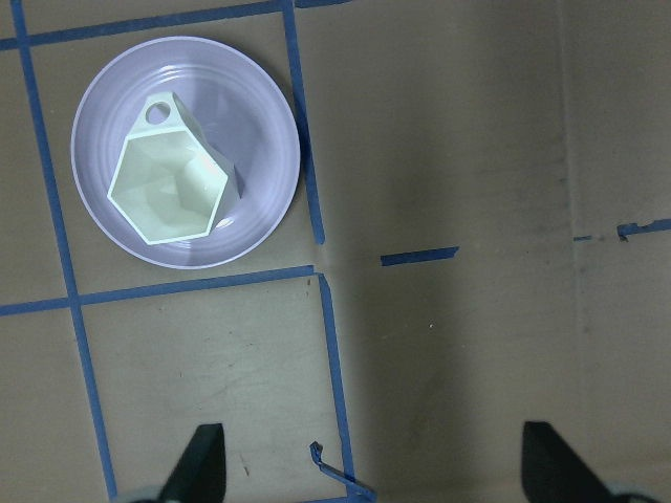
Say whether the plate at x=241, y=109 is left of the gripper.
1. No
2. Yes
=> 2. Yes
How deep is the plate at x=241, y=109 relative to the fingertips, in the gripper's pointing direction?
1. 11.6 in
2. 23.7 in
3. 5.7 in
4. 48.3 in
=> 1. 11.6 in
